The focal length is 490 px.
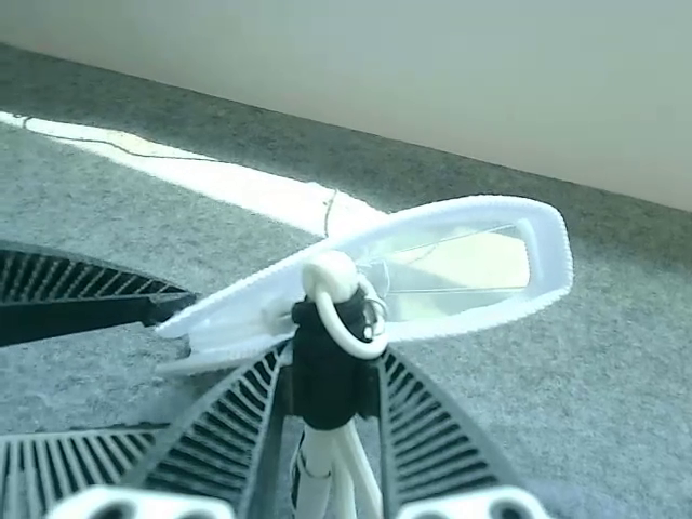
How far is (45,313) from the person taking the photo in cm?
13.5

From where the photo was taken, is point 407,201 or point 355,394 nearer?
point 355,394

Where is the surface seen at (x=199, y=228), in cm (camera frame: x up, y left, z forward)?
(2.5, 12.5, 38.5)

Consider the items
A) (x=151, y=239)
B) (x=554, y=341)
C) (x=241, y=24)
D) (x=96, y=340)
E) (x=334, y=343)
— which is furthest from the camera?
(x=241, y=24)

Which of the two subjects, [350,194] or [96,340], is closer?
[96,340]

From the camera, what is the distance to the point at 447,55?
437 mm

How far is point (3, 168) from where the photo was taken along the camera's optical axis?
16.51 inches

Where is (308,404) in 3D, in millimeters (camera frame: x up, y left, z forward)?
(-34, 12, 116)

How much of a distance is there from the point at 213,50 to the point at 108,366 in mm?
354

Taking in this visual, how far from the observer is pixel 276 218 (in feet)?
1.318

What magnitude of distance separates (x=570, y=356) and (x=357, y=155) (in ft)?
0.877

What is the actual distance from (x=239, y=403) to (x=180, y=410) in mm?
203

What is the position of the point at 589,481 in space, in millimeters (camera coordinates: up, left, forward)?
(-121, -126, 266)

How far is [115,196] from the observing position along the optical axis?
0.404 meters

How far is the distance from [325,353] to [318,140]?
1.345ft

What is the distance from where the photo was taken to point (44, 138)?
1.490ft

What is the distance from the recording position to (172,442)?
84mm

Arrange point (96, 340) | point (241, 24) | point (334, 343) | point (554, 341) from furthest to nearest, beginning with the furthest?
point (241, 24)
point (554, 341)
point (96, 340)
point (334, 343)

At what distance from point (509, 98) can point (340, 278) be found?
1.299 ft

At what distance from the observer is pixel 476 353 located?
0.322m

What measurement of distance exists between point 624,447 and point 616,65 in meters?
0.297

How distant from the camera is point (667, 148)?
0.429m

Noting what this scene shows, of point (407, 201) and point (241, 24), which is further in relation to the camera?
point (241, 24)
